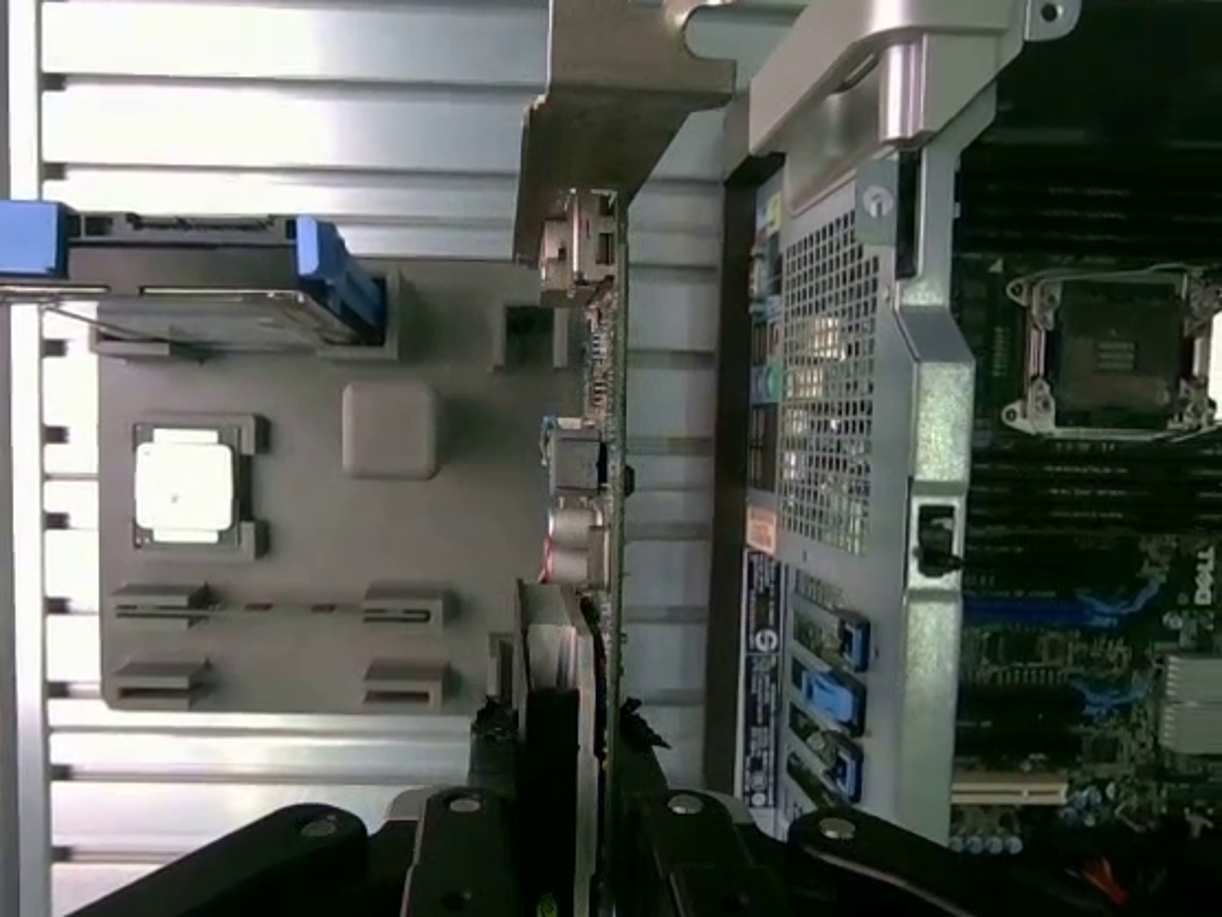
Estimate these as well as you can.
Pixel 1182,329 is 0.0 in above the table.
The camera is 15.5 in above the table.
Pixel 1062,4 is 6.0 in above the table.
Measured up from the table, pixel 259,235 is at 5.9 in.
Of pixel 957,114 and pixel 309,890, pixel 957,114 is lower.
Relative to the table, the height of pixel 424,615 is 0.9 in.
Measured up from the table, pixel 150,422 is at 0.6 in.
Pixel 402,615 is 0.9 in above the table.
